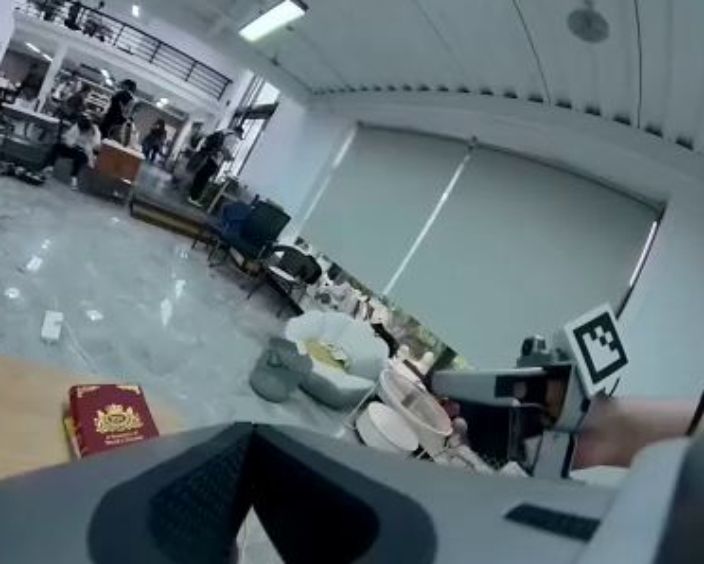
The camera's distance to the spot at (265, 184) comes out to 4.49 metres.
The spot at (245, 116) appears at a camera distance of 5.87 metres.
As far as I can tell, the spot at (434, 106) is 2.74 metres from the camera.
Measured point to point, the spot at (349, 175) and the spot at (434, 106) are 1.33 metres apart.
The camera is separated from the spot at (349, 175) by 3.65 metres.
The distance between the lens and the spot at (222, 309) is 2.22 metres.
